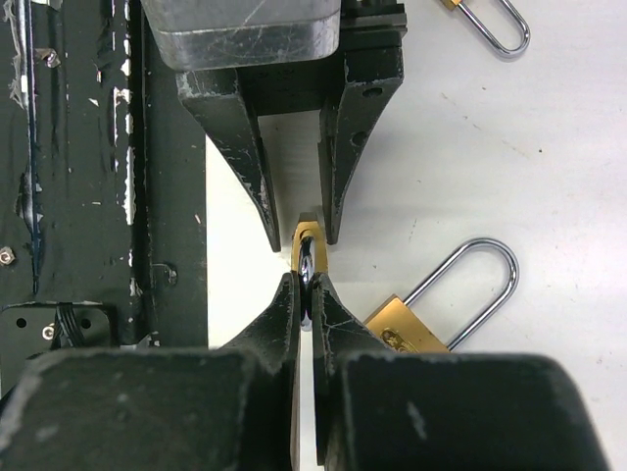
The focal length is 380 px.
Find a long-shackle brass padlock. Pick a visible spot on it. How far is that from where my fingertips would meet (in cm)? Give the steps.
Where the fingertips would meet: pixel (308, 280), depth ~ 14.9 cm
Long-shackle brass padlock: pixel (393, 323), depth ~ 23.0 cm
Forward = object depth - fingertip depth = 23.0 - 14.9 = 8.1 cm
Right of the fingertips ~ 5.0 cm
Down from the fingertips ~ 3.5 cm
Distance = sqrt(forward**2 + right**2 + down**2) = sqrt(8.1**2 + 5.0**2 + 3.5**2) = 10.1 cm
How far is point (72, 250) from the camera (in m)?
0.237
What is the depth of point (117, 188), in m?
0.236
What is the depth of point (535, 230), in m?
0.239
